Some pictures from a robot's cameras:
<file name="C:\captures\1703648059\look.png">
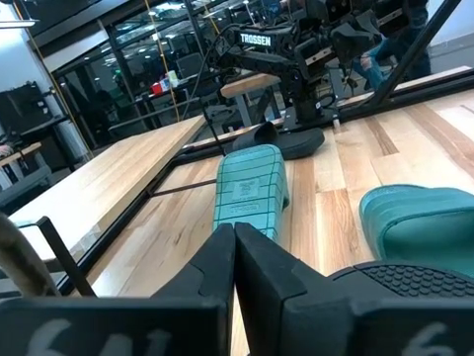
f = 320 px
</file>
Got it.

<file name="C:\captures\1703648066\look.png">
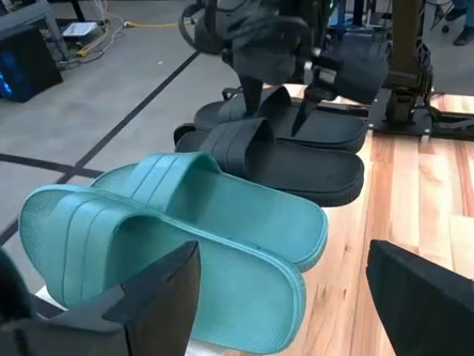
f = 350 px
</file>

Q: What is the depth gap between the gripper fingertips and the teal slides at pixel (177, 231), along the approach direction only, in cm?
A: 16.4 centimetres
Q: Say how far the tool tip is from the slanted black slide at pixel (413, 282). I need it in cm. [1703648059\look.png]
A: 15.6 centimetres
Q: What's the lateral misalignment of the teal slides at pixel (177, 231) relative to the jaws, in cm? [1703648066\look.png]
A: Left: 7.5 centimetres
